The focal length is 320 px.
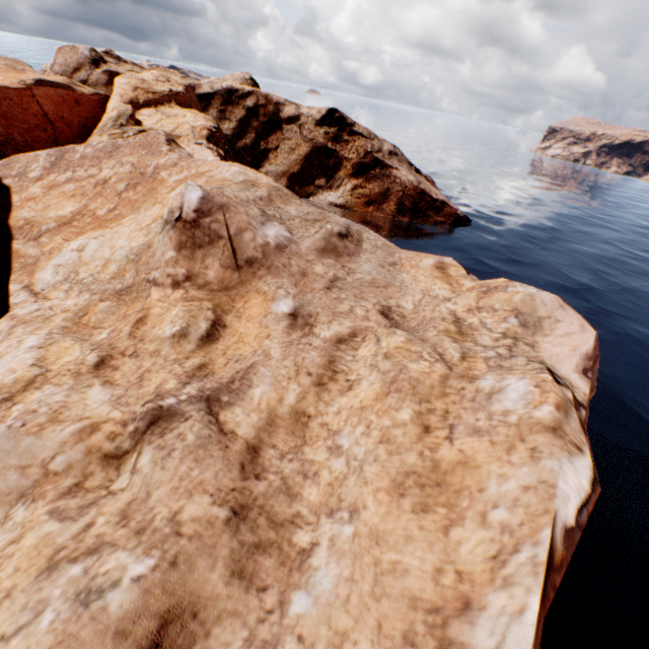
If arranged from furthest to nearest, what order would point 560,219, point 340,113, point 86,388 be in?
point 560,219, point 340,113, point 86,388

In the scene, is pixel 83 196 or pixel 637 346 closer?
pixel 83 196

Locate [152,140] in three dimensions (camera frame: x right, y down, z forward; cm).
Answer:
(-891, -954, 1683)

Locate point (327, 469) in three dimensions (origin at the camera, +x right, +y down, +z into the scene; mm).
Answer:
(57, 3258, 7316)

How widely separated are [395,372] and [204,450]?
16.1 feet

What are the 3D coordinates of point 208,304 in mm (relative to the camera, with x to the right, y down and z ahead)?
(-3673, -626, 10266)

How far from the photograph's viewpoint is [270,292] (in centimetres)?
1070

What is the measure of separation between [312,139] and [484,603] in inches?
1666

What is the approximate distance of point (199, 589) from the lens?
5.27m

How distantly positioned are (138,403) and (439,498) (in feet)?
23.7

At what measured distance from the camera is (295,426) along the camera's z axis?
831 centimetres

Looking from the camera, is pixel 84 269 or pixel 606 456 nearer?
pixel 84 269

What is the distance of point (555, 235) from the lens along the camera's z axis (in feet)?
147

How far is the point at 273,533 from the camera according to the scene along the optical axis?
6301 mm

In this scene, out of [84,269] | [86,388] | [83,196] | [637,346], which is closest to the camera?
[86,388]

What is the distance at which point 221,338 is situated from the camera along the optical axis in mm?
9922

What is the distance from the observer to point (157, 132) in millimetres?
17297

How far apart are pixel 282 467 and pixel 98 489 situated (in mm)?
3838

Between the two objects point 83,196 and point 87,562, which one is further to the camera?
point 83,196

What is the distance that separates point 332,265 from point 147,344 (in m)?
6.55

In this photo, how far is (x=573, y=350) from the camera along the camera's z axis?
918 centimetres

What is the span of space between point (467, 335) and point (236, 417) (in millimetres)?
7054

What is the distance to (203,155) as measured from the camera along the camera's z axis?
26781 millimetres
